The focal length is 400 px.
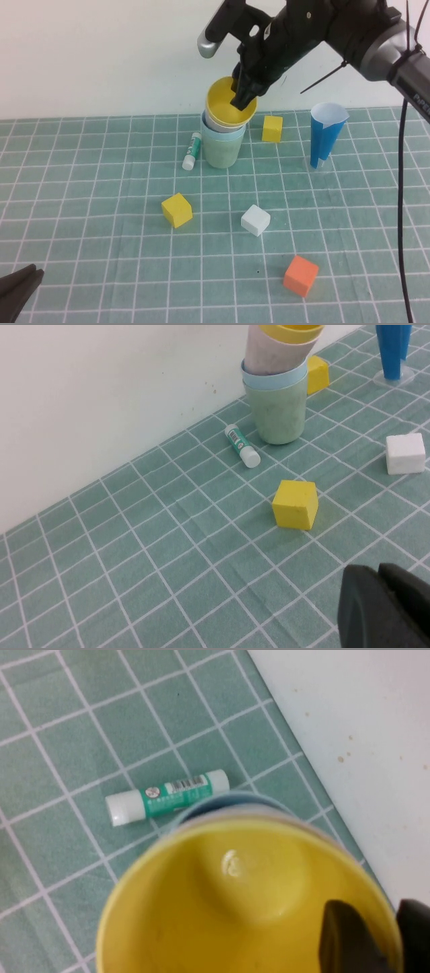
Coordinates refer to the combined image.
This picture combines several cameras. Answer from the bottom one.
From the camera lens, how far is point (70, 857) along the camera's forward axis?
0.267 m

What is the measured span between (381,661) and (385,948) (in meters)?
0.178

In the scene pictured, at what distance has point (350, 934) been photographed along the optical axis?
92 mm

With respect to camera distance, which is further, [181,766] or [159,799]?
[181,766]

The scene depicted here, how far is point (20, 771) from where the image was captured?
0.269 meters

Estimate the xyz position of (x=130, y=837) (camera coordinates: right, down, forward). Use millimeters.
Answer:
(-55, 14, 280)

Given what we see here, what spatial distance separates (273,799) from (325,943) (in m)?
0.215

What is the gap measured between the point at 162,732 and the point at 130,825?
74 mm

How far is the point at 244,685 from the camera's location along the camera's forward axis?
329mm

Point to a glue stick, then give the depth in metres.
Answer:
[168,797], 0.278 metres

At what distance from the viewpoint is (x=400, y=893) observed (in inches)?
12.15

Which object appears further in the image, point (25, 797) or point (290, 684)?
point (290, 684)

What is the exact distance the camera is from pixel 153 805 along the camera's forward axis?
0.274 metres

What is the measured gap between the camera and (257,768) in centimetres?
31.8

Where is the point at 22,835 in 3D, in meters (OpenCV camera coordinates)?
(-0.120, 0.012, 0.261)

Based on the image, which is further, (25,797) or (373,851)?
(373,851)

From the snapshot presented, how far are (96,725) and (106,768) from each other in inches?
1.25

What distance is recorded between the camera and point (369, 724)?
25.7 centimetres
